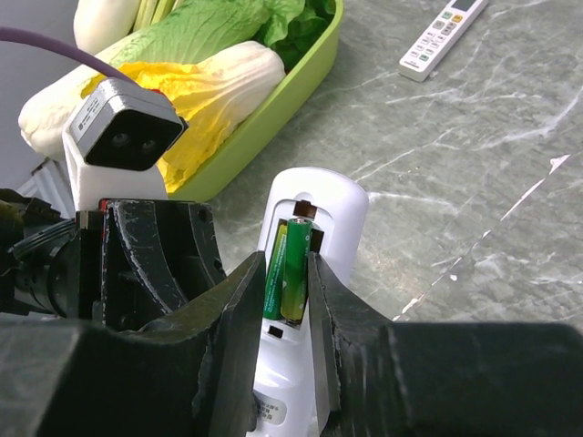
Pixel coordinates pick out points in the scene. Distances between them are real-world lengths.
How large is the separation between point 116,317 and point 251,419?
0.269 ft

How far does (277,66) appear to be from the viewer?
399 mm

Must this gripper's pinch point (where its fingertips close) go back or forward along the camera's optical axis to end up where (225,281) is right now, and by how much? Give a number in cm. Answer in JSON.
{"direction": "back", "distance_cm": 4.2}

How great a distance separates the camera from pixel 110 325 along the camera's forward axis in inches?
6.83

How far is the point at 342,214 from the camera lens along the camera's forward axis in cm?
14.8

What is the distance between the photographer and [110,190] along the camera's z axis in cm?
19.3

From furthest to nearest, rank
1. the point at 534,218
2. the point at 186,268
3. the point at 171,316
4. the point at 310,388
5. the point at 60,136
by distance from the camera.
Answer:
the point at 60,136
the point at 534,218
the point at 186,268
the point at 310,388
the point at 171,316

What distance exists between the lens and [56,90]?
14.74 inches

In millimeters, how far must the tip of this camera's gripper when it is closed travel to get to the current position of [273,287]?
14

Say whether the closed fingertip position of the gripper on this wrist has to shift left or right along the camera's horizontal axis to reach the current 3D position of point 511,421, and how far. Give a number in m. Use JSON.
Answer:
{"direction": "right", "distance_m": 0.022}

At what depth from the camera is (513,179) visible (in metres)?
0.368

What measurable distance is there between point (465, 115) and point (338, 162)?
15.6 cm

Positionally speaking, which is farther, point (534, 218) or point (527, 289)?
point (534, 218)

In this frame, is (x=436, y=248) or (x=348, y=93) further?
(x=348, y=93)

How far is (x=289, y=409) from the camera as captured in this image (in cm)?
15.7

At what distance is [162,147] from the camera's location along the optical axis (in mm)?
202

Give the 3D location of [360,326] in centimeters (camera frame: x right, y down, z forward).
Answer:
(1.3, 2.3, 7.5)

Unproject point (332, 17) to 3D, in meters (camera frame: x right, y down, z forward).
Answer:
(0.043, -0.244, 0.436)

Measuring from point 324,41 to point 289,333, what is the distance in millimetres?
365

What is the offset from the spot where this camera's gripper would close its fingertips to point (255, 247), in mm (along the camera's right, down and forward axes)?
(-45, 18, 276)

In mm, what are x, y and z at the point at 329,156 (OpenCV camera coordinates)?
(38, -75, 443)

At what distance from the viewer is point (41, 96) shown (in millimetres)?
374

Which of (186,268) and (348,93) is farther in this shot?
(348,93)

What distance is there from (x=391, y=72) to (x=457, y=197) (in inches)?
7.69

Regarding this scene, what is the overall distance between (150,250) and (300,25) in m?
0.355

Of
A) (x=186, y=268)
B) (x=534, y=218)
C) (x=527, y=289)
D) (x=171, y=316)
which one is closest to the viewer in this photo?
(x=171, y=316)

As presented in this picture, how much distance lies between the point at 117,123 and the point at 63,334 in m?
0.162
